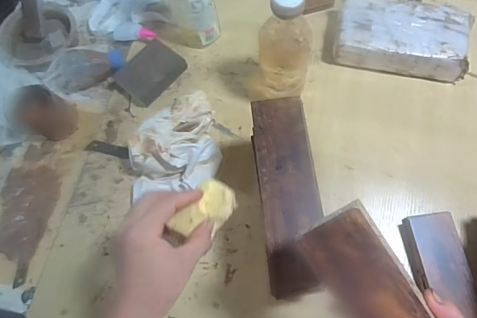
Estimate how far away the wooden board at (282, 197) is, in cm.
41.8
